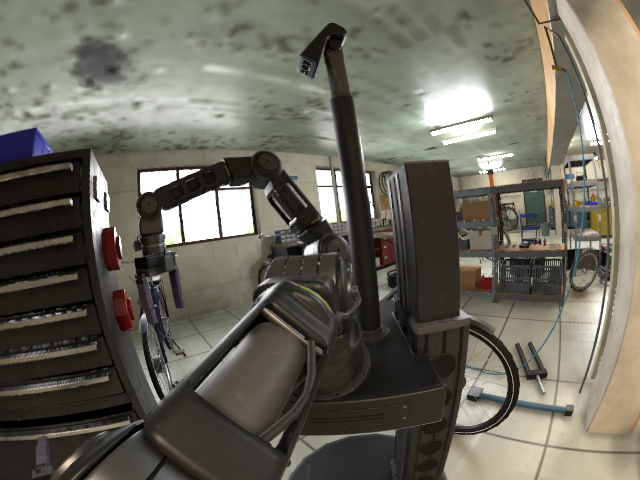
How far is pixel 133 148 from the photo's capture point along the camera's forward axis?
280.5cm

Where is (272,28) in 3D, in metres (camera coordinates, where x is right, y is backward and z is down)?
(-0.335, -1.346, -1.492)

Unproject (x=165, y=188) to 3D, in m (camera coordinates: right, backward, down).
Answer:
(-0.369, -0.525, -0.123)

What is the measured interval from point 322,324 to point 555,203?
9.185 m

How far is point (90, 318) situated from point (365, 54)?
7.981 ft

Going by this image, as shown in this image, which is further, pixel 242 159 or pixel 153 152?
pixel 153 152

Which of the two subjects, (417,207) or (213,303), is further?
(213,303)

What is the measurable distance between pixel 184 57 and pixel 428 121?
11.522ft

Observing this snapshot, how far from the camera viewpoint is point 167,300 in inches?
128.16

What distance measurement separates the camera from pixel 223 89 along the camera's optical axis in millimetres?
2068

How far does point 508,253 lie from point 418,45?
2348 millimetres

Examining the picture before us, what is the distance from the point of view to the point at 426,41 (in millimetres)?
1544

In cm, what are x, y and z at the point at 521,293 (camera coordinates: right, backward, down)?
(232.4, -226.0, 61.7)

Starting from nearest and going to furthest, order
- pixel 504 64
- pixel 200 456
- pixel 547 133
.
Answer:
1. pixel 200 456
2. pixel 504 64
3. pixel 547 133

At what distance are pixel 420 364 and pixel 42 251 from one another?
738mm

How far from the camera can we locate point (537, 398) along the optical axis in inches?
36.51

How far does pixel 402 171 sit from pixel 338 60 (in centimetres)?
31.0

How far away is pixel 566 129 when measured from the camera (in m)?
2.290

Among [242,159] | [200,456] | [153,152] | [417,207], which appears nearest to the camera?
[200,456]

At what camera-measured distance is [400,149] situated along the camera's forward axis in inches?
206.59

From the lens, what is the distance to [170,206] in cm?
53.7

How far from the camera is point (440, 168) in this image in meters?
0.408

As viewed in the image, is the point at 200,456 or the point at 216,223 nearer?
the point at 200,456
